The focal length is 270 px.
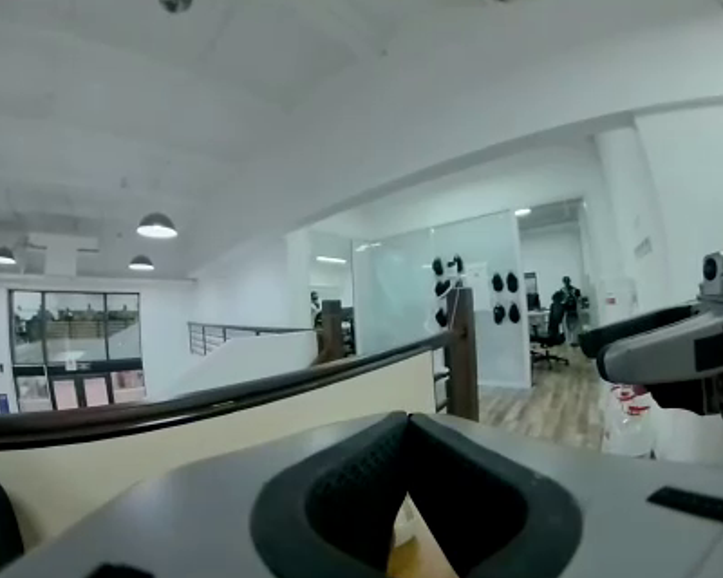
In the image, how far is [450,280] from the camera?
12.462ft

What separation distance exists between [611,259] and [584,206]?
0.75 m

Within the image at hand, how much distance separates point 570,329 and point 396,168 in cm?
499.1

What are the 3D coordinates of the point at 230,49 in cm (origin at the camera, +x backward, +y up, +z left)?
(-201.3, 225.1, 133.8)

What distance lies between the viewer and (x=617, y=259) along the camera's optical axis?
7.201ft

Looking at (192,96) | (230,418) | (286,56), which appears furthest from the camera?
(192,96)

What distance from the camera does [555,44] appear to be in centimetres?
110.6

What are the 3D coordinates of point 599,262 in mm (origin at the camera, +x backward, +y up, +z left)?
(-2348, 283, -2627)

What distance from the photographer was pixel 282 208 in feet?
10.19

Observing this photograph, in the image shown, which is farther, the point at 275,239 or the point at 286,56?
the point at 275,239

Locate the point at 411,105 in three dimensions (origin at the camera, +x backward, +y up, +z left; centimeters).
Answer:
(-188.6, 146.2, -35.7)

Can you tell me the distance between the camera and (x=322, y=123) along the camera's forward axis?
2643mm

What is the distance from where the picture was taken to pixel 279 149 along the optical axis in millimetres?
3220

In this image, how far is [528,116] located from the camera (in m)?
1.29

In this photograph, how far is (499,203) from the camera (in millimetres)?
3220

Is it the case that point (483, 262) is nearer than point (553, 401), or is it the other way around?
point (553, 401)

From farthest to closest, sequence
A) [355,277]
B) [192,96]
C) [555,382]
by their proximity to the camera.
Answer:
1. [355,277]
2. [555,382]
3. [192,96]

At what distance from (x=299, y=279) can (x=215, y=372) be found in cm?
191.4

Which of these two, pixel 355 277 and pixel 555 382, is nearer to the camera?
pixel 555 382

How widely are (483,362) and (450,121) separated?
303.3 centimetres

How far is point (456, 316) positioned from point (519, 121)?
1333mm

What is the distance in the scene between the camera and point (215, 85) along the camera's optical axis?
2.44m

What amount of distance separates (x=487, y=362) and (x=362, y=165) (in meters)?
2.94
